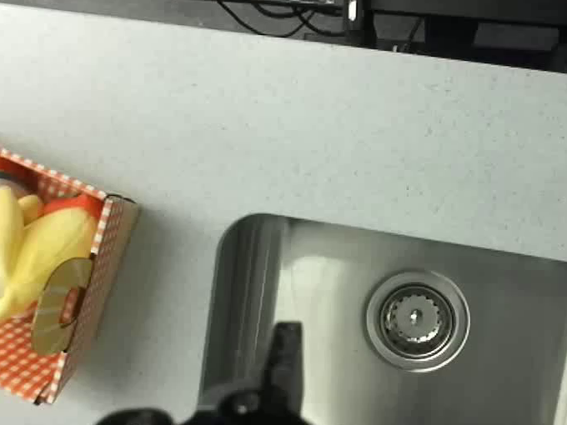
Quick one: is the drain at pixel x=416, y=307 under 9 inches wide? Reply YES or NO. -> YES
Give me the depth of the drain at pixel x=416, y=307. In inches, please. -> 28.1 inches
